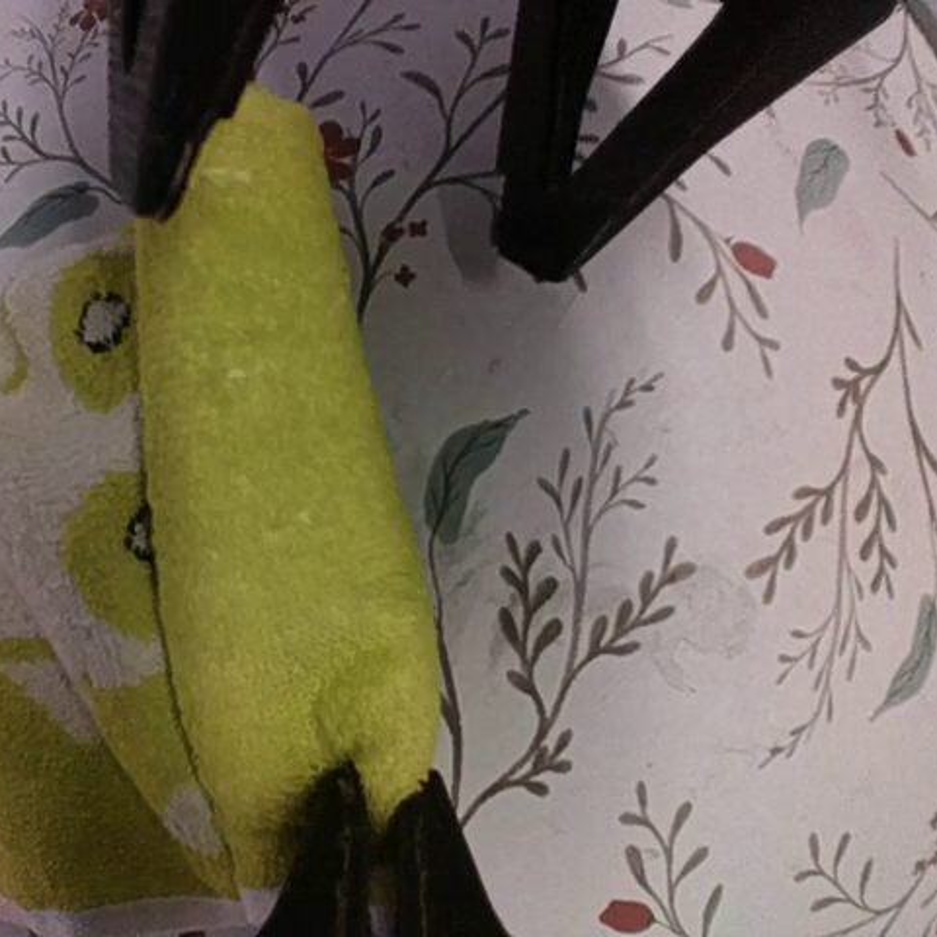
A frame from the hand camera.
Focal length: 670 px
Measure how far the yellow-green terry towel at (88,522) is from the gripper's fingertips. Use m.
The gap from the gripper tips to the yellow-green terry towel at (88,522) is around 0.062 meters.
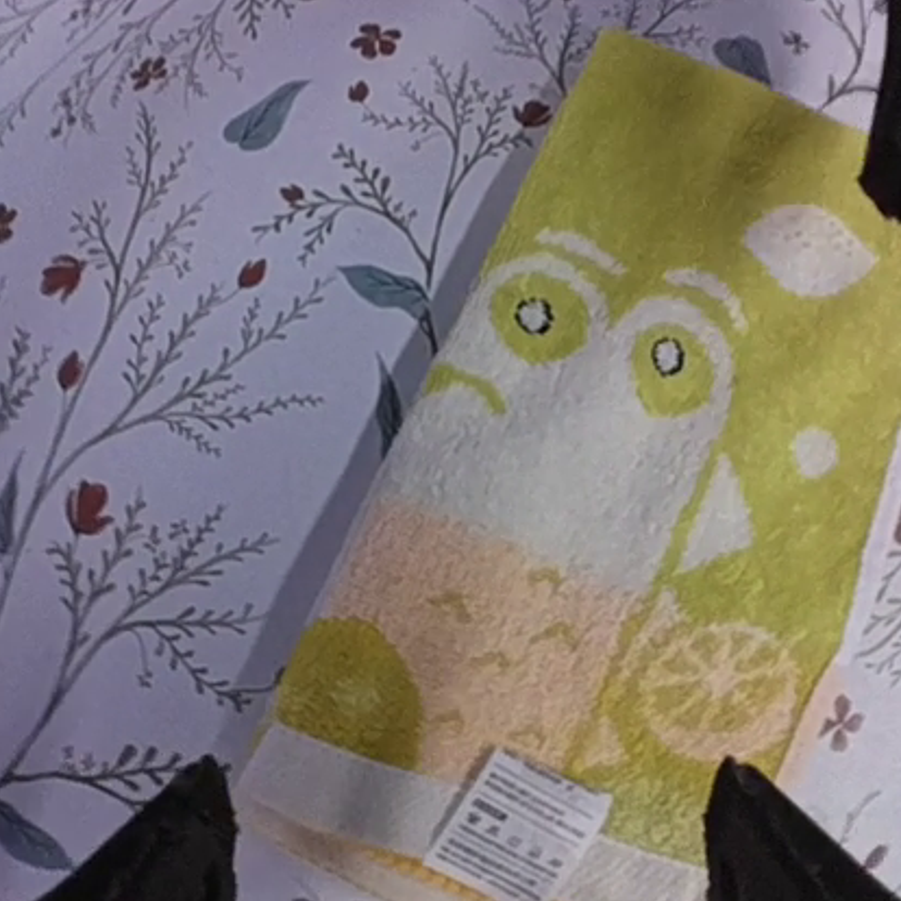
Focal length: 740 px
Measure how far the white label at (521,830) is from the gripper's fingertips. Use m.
The gap from the gripper tips to the white label at (521,830) is around 0.075 meters.
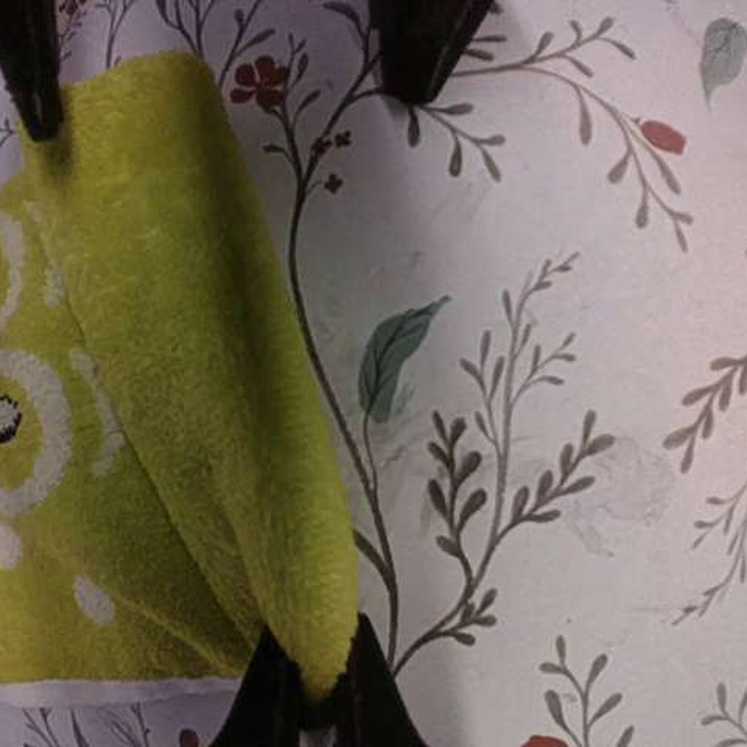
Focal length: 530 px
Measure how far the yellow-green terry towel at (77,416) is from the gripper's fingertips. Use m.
The gap from the gripper tips to the yellow-green terry towel at (77,416) is around 0.063 meters.
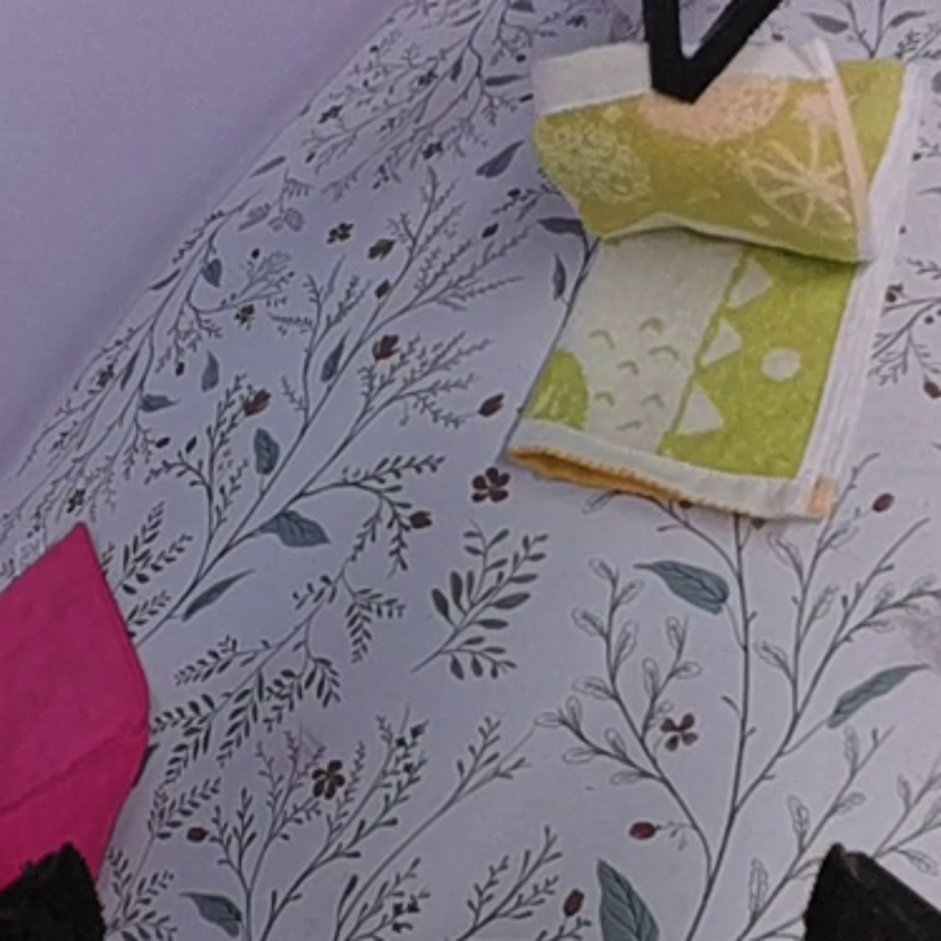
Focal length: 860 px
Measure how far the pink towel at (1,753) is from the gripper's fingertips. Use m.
The gap from the gripper tips to the pink towel at (1,753) is around 0.369 meters.
